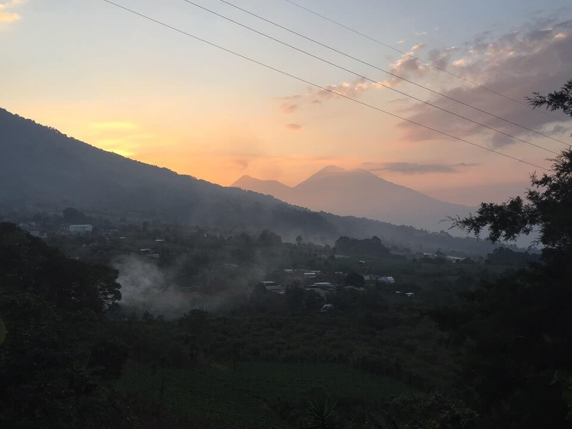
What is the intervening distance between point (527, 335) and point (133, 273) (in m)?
66.4

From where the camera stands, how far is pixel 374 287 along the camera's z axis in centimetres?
7450

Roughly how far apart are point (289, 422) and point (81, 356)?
10.5 meters

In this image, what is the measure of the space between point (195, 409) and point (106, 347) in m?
4.85

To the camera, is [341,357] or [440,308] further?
[341,357]

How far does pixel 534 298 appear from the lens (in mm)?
14273

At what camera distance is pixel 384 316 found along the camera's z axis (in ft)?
182

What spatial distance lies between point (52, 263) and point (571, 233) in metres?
34.9

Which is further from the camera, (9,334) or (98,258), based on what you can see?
(98,258)

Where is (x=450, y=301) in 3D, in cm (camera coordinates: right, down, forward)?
(2076, 1096, 6131)

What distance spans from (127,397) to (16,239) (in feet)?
67.0

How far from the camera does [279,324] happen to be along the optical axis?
52.9 meters

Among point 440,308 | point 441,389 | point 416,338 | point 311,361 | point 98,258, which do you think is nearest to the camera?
point 440,308

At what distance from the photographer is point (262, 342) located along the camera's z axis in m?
44.0

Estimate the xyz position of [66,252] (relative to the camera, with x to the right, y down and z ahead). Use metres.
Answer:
(-34.39, 5.93, 75.94)

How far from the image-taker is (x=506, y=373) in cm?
1441

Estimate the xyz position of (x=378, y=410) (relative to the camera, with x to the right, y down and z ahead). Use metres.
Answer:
(4.58, 9.76, 24.11)

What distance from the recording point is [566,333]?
1316 centimetres

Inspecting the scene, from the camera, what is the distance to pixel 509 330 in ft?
47.2

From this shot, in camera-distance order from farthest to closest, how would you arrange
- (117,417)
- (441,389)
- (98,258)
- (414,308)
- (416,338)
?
(98,258) > (414,308) > (416,338) > (441,389) > (117,417)

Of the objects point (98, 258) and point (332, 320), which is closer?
point (332, 320)

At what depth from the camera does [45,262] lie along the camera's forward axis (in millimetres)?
36625

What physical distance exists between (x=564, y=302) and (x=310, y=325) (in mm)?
41000
